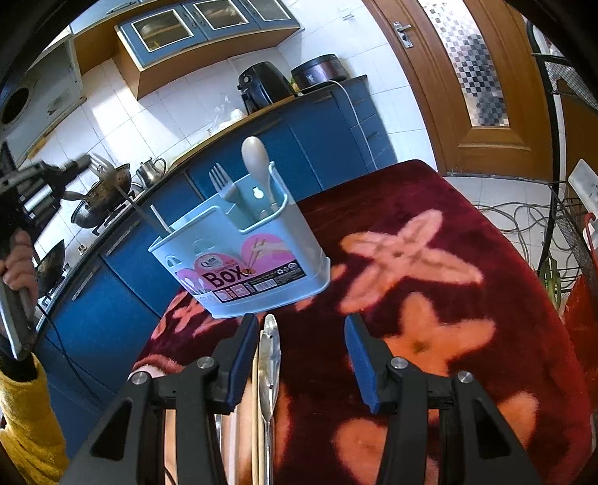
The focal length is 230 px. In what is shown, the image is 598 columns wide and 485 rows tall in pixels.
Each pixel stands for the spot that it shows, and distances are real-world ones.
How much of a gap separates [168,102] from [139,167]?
439 mm

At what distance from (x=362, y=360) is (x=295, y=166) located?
3.070ft

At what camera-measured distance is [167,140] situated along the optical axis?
1015 mm

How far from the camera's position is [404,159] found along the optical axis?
1436 millimetres

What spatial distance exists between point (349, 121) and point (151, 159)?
40.64 inches

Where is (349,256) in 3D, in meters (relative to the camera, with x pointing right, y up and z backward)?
(0.060, -0.016, -0.273)

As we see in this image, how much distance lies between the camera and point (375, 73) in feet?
3.623

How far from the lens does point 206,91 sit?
108.9cm

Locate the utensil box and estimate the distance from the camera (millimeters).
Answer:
(239, 259), 235 millimeters

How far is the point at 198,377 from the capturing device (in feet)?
0.203

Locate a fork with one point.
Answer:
[109,171]

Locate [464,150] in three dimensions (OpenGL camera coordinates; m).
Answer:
(1.001, 0.583, -1.073)

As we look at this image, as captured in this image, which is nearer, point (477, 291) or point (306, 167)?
point (477, 291)

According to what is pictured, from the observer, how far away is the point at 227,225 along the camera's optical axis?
21.4cm

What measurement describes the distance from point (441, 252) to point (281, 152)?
810 millimetres

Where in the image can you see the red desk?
(433,209)

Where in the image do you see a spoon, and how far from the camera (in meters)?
(270, 361), 0.188 meters

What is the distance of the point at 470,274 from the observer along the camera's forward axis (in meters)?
0.161

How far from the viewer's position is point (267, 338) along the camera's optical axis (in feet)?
0.704

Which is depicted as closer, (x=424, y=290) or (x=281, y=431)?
(x=281, y=431)

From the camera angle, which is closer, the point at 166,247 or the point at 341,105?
the point at 166,247
